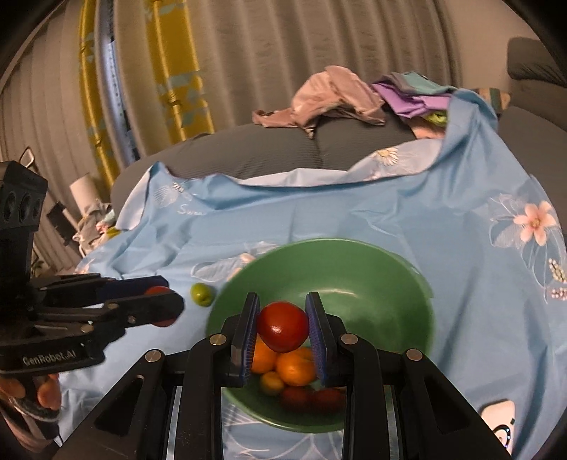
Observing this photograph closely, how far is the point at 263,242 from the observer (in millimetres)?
412

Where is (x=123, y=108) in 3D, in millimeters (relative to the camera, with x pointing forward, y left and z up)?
(820, 911, 768)

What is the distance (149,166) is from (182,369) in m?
0.769

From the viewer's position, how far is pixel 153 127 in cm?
86.0

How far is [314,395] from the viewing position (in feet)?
0.539

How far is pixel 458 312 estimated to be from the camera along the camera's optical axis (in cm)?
20.7

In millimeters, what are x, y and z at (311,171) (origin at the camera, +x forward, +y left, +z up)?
(519, -72, 178)

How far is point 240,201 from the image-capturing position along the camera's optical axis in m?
0.574

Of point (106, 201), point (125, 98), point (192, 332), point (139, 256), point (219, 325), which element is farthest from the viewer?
point (106, 201)

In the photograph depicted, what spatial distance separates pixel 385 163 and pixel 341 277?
13.25 inches

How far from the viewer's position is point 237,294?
0.780 feet

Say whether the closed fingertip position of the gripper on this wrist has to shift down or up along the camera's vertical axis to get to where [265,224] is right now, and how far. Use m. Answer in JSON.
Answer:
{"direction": "up", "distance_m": 0.075}

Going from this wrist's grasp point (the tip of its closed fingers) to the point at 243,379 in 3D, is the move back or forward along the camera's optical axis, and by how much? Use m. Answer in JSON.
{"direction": "back", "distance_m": 0.062}

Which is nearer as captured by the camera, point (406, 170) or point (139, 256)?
point (406, 170)

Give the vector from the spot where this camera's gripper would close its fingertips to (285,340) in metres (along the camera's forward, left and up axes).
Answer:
(-0.027, 0.000, -0.013)

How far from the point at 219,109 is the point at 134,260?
799 millimetres

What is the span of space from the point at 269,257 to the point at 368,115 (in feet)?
1.458

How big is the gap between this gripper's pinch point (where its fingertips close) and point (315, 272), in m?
0.149

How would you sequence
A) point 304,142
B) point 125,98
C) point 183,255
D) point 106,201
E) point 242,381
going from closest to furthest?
1. point 242,381
2. point 183,255
3. point 304,142
4. point 125,98
5. point 106,201

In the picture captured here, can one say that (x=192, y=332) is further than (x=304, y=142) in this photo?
No

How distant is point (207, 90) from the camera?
0.812m

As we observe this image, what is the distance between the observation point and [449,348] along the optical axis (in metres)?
0.176

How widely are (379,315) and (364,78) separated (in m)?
1.047

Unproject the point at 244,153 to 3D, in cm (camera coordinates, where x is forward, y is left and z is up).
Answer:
(55.6, 10.5, 24.6)

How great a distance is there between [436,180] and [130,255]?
786 millimetres

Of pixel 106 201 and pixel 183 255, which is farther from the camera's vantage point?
pixel 106 201

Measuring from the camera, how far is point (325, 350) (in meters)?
0.075
